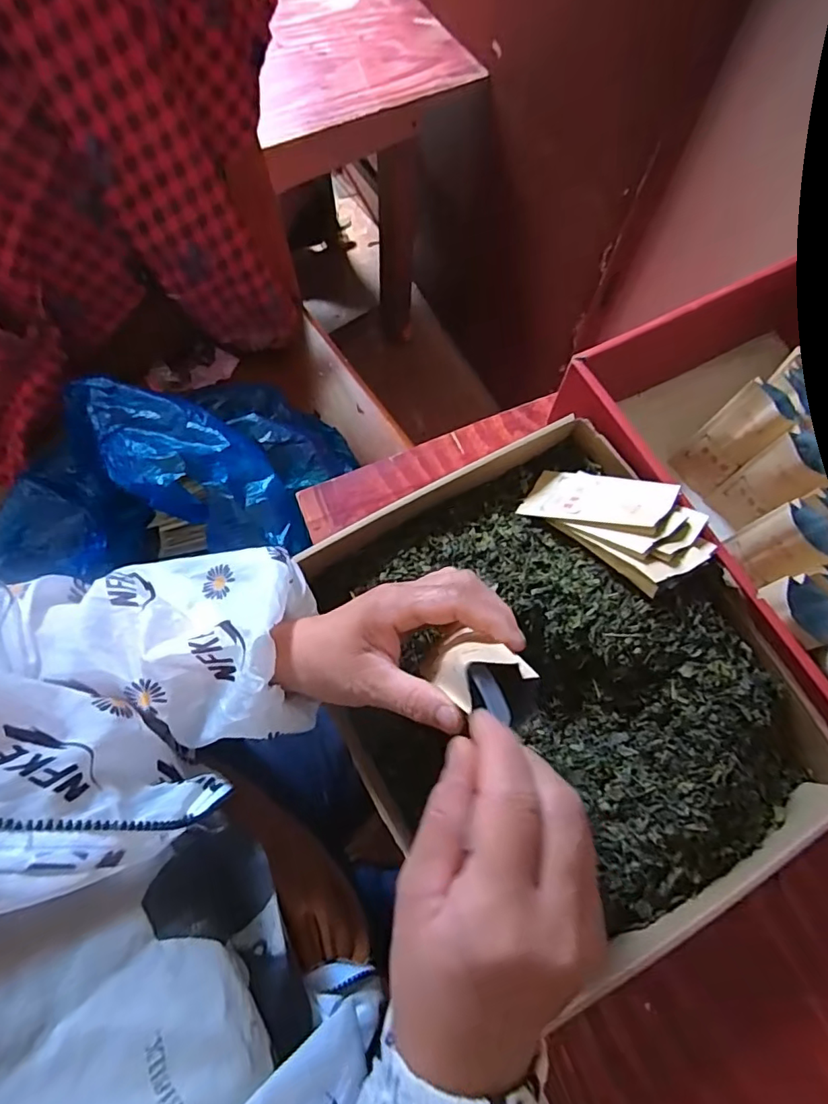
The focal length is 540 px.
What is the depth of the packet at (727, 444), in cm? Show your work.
Endpoints: (680, 477), (784, 392)
True span ≈ 11.4 cm
Span in pixels = √((784 − 680)² + (477 − 392)²) = 134 px
Distance from the camera = focal length × true span / span in pixels = 540 × 11.4 / 134 = 45.9 cm
